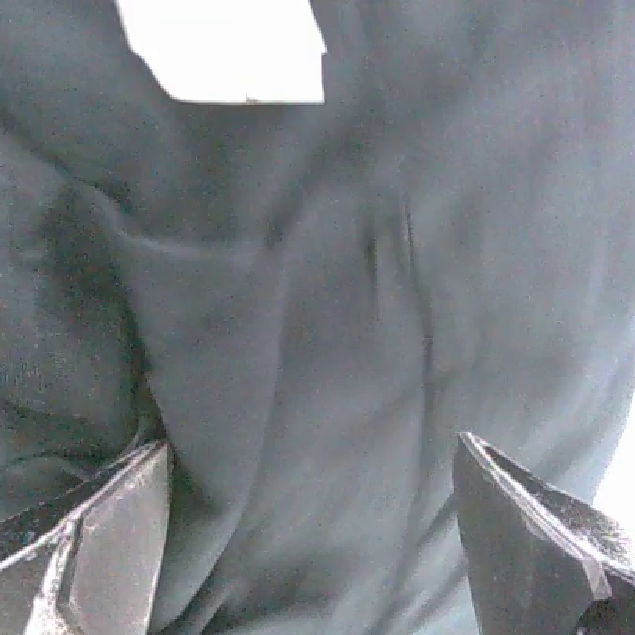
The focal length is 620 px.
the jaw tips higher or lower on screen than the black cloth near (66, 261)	lower
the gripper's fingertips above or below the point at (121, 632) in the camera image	above
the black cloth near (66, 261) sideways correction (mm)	left 51
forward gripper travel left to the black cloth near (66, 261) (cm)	2
